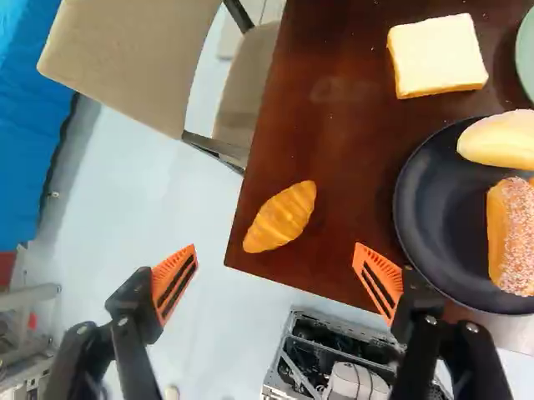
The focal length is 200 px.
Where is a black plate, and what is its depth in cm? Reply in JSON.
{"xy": [426, 226], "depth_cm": 27.2}
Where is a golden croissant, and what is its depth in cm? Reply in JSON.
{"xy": [281, 218], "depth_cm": 28.0}
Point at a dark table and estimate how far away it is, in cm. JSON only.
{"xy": [335, 142], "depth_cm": 31.6}
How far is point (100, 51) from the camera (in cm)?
35.2
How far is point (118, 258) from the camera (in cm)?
131.9
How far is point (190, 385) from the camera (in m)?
1.16
